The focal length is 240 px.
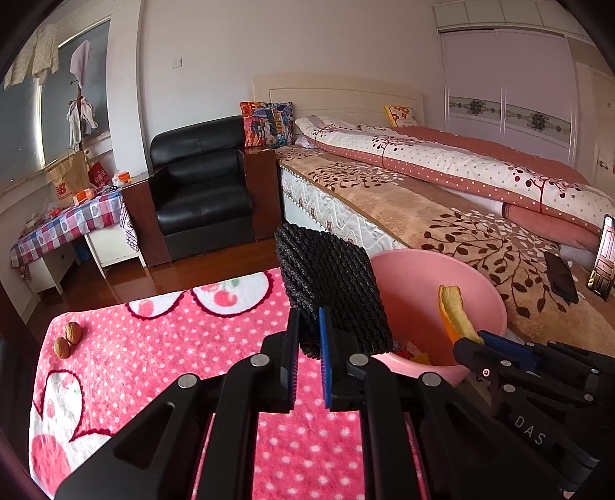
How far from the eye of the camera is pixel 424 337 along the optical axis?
395 millimetres

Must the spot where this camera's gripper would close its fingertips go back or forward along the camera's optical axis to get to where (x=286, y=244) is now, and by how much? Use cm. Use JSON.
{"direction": "forward", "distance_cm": 2.6}

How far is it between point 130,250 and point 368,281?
5.009 feet

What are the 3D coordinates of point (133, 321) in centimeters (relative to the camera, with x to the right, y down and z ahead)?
(-26.2, 10.2, 27.2)

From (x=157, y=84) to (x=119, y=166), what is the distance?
2.369 ft

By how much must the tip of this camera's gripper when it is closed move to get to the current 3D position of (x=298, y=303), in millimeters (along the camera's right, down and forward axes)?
(-5, -7, 0)

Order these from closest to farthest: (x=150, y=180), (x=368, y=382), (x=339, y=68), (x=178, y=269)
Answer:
(x=368, y=382) → (x=150, y=180) → (x=178, y=269) → (x=339, y=68)

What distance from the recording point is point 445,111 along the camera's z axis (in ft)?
7.148

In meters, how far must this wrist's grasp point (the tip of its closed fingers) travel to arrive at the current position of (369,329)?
0.043

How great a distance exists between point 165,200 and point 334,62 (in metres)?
1.772

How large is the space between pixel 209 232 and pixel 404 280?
1174 millimetres

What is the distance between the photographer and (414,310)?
1.271 feet

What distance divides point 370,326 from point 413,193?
576 mm

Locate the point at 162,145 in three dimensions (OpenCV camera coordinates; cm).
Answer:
(-107.2, -78.7, 135.9)

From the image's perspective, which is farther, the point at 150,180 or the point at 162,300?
the point at 150,180

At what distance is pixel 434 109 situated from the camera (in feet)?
6.930

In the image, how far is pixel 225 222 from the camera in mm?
1285

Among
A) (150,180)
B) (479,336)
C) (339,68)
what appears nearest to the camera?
(479,336)

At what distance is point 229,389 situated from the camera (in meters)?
0.062

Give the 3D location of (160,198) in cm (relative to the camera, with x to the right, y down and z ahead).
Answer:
(-86.7, -32.1, 116.2)

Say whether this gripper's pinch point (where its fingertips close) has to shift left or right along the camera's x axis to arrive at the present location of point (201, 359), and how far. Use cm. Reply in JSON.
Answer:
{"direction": "left", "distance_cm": 12.5}

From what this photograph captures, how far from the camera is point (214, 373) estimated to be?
0.733 ft

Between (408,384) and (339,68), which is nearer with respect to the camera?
(408,384)

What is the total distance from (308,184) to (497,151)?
1179mm

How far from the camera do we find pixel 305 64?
4.956 feet

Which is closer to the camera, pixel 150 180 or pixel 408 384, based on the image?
pixel 408 384

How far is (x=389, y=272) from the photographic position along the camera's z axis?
1.179 ft
